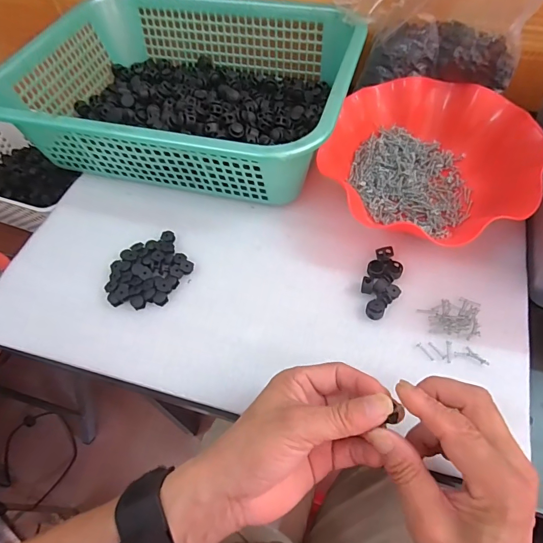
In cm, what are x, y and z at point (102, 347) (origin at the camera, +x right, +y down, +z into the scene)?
(-15.8, 7.2, 38.0)

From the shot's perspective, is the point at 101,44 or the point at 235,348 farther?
the point at 101,44

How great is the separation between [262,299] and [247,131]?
0.189 m

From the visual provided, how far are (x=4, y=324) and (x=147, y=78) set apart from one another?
1.241 ft

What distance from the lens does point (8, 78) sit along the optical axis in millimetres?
481

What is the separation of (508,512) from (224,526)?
0.558 feet

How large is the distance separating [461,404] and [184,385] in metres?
0.226

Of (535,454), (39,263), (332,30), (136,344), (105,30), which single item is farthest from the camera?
(105,30)

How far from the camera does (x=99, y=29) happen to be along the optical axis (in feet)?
1.926

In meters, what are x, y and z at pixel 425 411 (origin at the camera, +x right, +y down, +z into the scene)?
(0.094, 0.086, 0.233)

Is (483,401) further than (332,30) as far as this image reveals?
No

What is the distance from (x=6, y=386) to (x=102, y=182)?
817mm

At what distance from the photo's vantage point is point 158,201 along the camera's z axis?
1.577 feet

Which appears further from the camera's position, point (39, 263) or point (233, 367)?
point (39, 263)

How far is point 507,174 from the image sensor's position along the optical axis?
0.399 metres

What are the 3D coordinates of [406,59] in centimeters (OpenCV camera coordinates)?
(15.6, -24.1, 45.9)

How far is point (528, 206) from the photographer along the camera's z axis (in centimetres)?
35.8

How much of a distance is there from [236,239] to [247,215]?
0.038m

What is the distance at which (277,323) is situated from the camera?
37.7 centimetres

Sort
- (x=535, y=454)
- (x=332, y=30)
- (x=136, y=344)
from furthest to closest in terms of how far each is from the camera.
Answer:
(x=332, y=30) → (x=136, y=344) → (x=535, y=454)

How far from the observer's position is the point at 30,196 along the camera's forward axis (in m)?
0.741

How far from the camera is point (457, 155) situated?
460 millimetres

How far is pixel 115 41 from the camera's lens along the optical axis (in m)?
0.607
